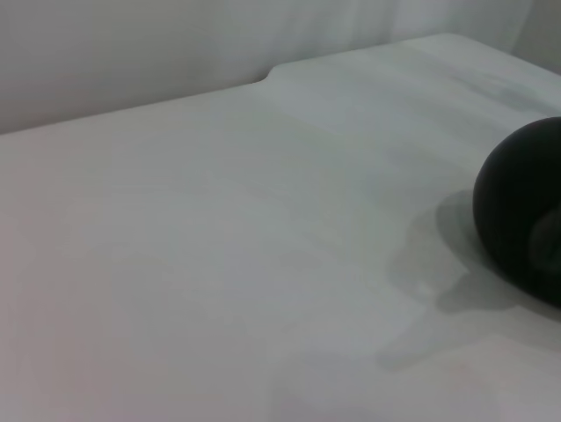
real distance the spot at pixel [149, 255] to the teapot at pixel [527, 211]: 0.205 m
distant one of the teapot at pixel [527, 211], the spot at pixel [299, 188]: the spot at pixel [299, 188]
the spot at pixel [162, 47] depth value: 0.457 m
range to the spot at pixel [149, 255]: 0.291 m
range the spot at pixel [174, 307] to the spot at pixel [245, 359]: 0.045 m
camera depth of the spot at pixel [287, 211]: 0.350 m
